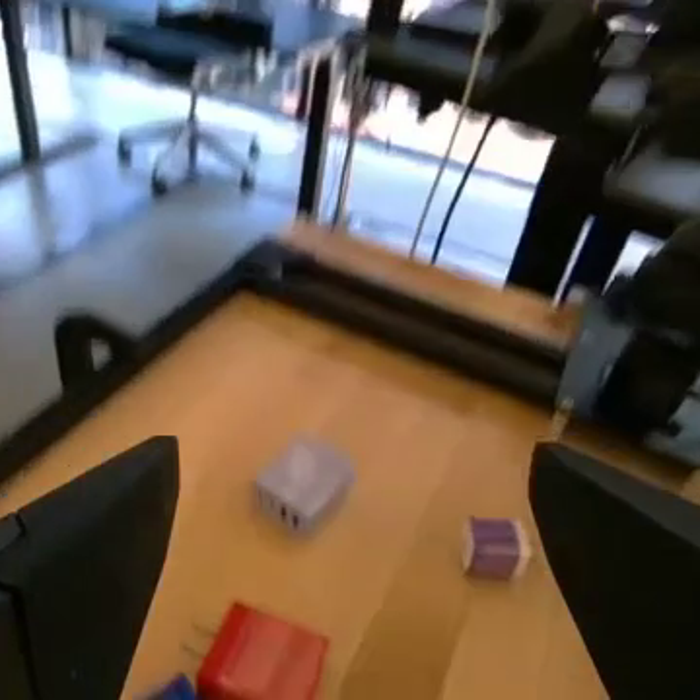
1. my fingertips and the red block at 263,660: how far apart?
24.0 centimeters.
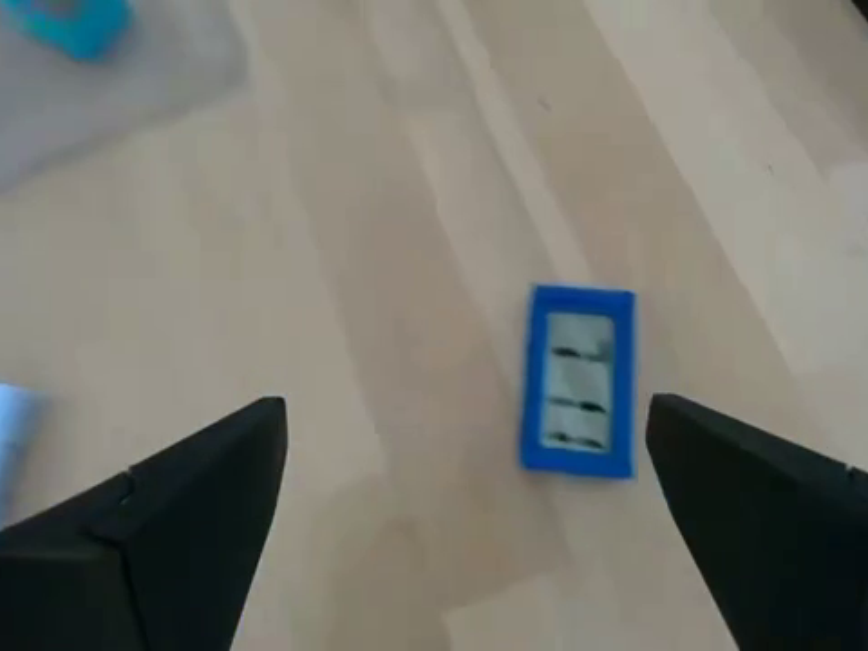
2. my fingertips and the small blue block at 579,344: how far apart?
10.4 centimeters.
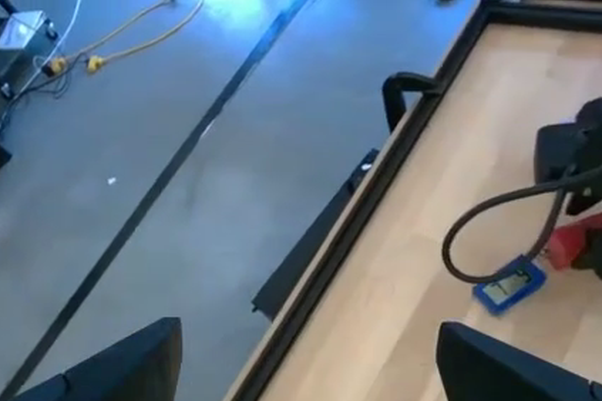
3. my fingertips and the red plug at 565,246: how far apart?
41.7 centimeters.
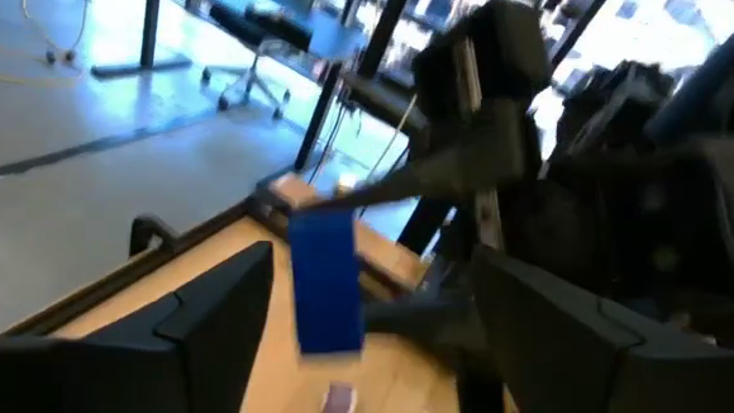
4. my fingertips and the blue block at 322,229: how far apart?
2.0 centimeters.
